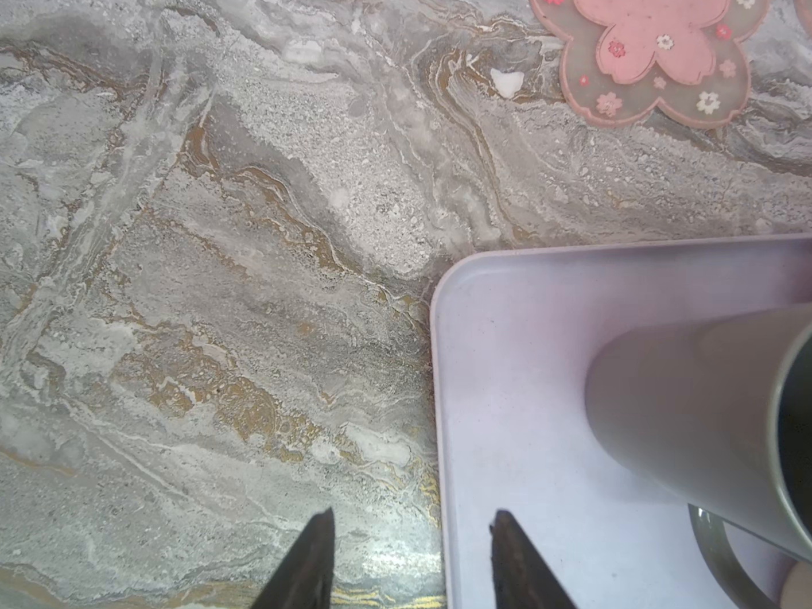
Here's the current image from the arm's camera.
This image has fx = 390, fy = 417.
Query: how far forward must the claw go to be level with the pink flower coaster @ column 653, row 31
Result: Roughly 23.3 centimeters.
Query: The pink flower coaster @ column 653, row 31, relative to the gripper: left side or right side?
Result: I'd say right.
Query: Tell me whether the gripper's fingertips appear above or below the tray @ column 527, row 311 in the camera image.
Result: The gripper's fingertips appear below the tray @ column 527, row 311 in the camera image.
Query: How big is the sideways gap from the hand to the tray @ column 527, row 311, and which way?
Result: Should be 6.8 centimeters to the right.
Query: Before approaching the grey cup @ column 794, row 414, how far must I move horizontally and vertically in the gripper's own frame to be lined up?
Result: Move 17.2 centimeters to the right and 2.8 centimeters down.
